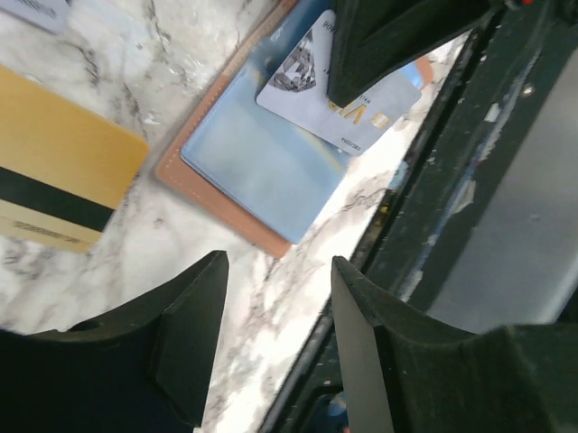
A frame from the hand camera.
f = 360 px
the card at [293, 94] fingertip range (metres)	0.089
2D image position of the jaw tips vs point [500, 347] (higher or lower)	higher
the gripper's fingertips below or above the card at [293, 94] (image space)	below
